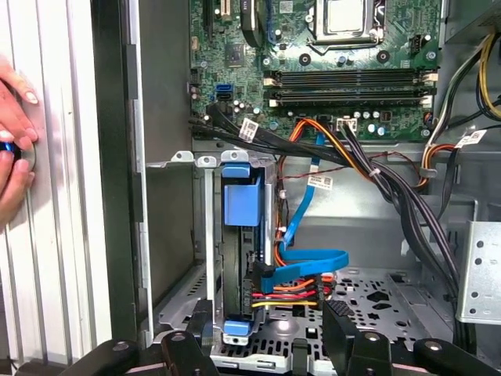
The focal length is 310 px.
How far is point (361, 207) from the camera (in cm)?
34.2
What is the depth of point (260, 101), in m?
0.33
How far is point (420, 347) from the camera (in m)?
0.10
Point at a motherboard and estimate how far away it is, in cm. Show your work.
Location: (354, 63)
Edges: (191, 68), (436, 70)
Span in the image = sqrt((436 - 191)^2 + (70 - 68)^2) = 245 px
Real span: about 23.8 cm
Distance = focal length * real span / span in the image = 310 * 23.8 / 245 = 30.1 cm
